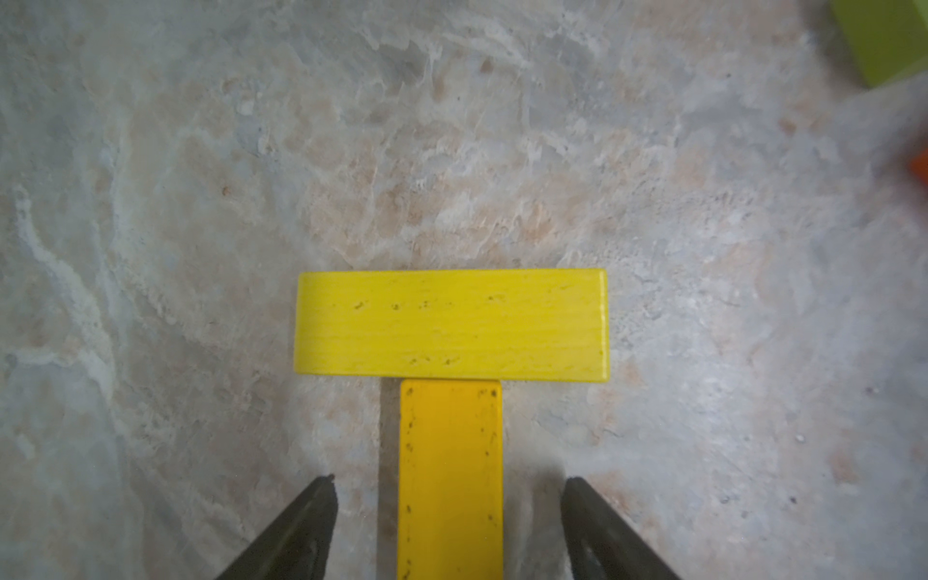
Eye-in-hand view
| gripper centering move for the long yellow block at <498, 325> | Right by 0.01 metres, up by 0.04 metres. |
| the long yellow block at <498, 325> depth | 0.09 metres. |
